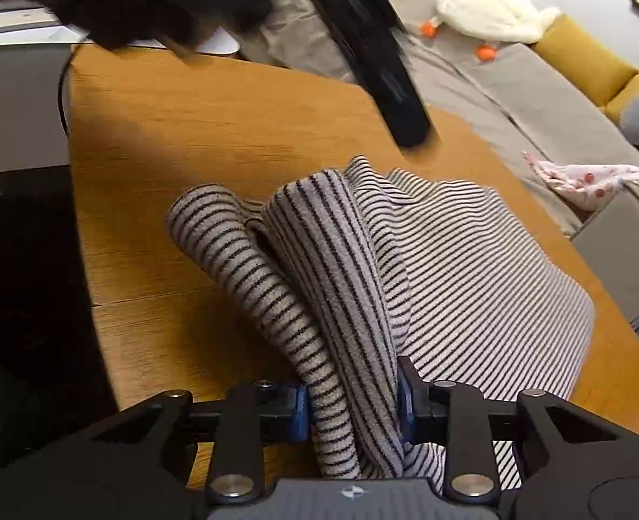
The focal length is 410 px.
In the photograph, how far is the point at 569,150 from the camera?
1198mm

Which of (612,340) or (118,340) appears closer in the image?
(118,340)

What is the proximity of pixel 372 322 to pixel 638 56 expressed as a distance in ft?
5.82

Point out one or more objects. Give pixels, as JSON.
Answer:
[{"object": "striped garment", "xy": [401, 271]}]

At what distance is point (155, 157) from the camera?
0.765 ft

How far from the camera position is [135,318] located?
163 mm

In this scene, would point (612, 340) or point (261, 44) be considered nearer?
point (612, 340)

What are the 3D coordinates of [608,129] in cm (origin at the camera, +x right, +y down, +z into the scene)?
(99.1, -46.7, 110.4)

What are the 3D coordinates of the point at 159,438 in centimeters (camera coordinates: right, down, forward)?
(-3.2, 3.4, 7.0)

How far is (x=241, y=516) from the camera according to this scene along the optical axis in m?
0.05

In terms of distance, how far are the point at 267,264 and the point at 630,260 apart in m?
0.82

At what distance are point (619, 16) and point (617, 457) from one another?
1875 millimetres

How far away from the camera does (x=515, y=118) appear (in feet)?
4.32

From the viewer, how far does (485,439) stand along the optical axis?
68mm

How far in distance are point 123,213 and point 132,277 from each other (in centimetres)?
4.1

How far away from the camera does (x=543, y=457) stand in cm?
6.1

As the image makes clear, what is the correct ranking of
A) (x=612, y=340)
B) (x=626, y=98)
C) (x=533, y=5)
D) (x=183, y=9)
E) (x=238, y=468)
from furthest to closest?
(x=533, y=5) → (x=626, y=98) → (x=612, y=340) → (x=183, y=9) → (x=238, y=468)

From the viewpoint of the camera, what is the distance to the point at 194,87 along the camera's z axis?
30.8 centimetres
